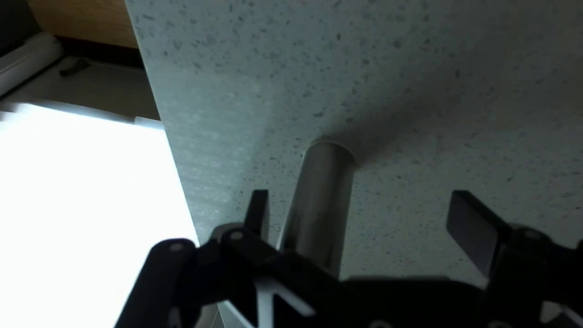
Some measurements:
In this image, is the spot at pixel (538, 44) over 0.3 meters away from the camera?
no
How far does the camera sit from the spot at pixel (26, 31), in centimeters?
131.1 centimeters
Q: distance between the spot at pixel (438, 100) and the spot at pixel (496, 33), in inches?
1.5 inches
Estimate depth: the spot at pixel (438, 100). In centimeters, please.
16.7 centimeters
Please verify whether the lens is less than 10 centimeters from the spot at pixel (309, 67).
no
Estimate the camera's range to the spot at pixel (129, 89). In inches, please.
49.9 inches
